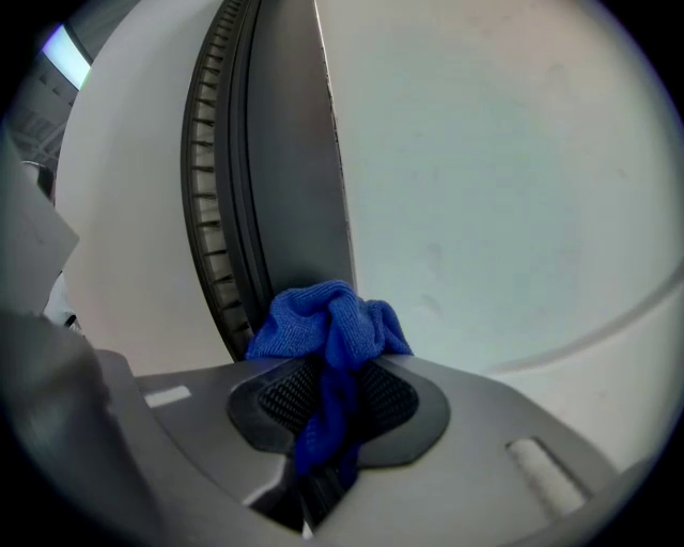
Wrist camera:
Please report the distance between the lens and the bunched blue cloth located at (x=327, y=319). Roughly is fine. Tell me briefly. Approximately 10 cm.
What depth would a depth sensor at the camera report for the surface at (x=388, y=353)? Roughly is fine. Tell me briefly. About 9 cm from the camera.
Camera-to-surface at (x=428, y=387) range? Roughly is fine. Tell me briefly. Looks like 5 cm.
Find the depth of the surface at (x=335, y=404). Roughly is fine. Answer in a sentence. It's 9 cm away.
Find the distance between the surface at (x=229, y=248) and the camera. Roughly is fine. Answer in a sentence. That's 8 cm.
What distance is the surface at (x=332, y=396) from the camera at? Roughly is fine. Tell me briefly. Depth: 9 cm.
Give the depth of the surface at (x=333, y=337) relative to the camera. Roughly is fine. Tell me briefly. Looks like 9 cm.
